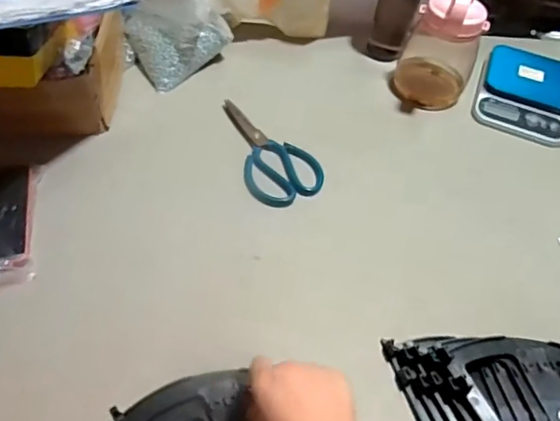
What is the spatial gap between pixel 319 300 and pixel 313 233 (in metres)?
0.092

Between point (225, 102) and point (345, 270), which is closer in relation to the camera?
point (345, 270)

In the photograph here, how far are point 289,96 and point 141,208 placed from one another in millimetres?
340

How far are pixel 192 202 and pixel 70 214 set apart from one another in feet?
0.522

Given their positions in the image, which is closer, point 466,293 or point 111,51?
point 466,293

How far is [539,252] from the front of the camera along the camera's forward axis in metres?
0.738

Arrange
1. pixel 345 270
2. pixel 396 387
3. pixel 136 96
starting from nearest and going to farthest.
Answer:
pixel 396 387
pixel 345 270
pixel 136 96

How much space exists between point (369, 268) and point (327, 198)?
125 mm

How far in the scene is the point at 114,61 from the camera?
0.803 meters

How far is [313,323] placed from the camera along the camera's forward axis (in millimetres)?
646

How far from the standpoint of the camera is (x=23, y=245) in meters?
0.625

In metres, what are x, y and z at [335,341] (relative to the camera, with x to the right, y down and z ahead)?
(0.062, 0.150, 0.634)

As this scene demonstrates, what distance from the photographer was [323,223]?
71.9 cm

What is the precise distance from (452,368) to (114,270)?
39.9 cm

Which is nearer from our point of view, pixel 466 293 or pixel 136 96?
pixel 466 293

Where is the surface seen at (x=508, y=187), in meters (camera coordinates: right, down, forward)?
(0.344, -0.038, 0.826)

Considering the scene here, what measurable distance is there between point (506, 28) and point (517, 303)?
672 millimetres

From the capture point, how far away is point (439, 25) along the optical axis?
0.795m

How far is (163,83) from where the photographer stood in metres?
0.846

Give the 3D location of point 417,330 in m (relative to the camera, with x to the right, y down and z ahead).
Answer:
(0.157, 0.136, 0.636)

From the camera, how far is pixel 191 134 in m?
0.783

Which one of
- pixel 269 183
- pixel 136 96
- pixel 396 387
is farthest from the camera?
pixel 136 96

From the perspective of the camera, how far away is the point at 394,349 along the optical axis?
2.002 ft
